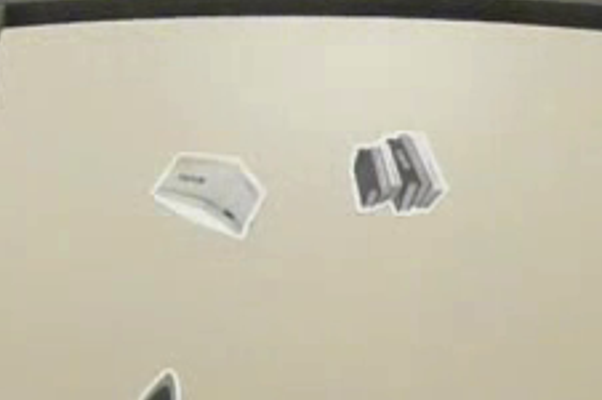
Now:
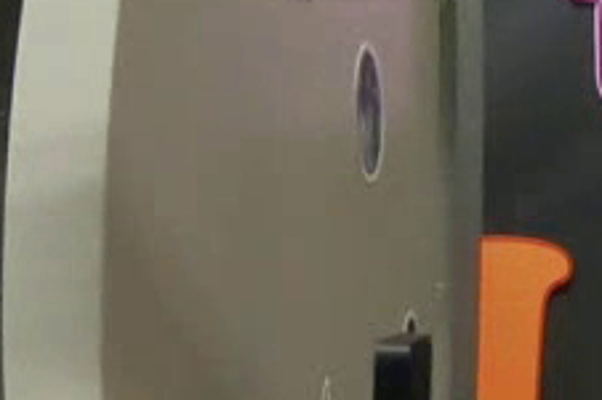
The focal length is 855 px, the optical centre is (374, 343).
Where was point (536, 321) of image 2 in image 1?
out of view
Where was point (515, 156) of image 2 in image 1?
hidden
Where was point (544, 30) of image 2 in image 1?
hidden
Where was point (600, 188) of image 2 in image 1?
out of view
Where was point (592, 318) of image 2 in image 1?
out of view
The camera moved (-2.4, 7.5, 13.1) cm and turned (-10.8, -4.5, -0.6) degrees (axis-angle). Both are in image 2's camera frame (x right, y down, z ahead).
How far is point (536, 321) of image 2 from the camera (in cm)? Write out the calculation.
Match in image 1: out of view, so can't triangulate
Depth ~ 90.8 cm
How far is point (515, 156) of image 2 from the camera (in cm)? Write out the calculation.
Match in image 1: hidden, so can't triangulate
Depth ~ 90.6 cm
